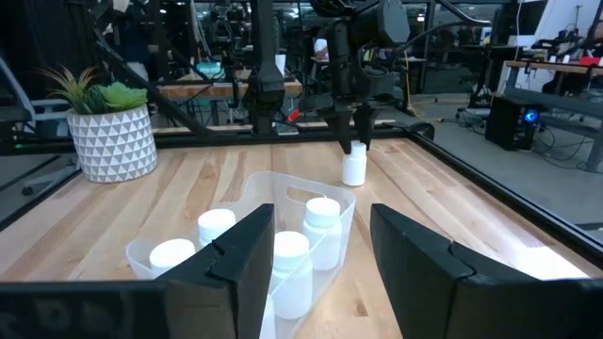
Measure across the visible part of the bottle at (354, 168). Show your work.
Actual span: about 7.6 cm
Edges: (354, 141), (354, 185)
Span in pixels = 185 - 141 = 44 px
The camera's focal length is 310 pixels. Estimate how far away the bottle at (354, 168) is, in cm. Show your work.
Distance from the camera = focal length * actual span / span in pixels = 310 * 7.6 / 44 = 53.5 cm
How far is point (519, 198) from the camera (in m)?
0.46
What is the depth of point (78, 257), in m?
0.36
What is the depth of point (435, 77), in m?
4.46
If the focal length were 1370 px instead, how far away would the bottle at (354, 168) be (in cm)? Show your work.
Distance from the camera = focal length * actual span / span in pixels = 1370 * 7.6 / 44 = 236.6 cm
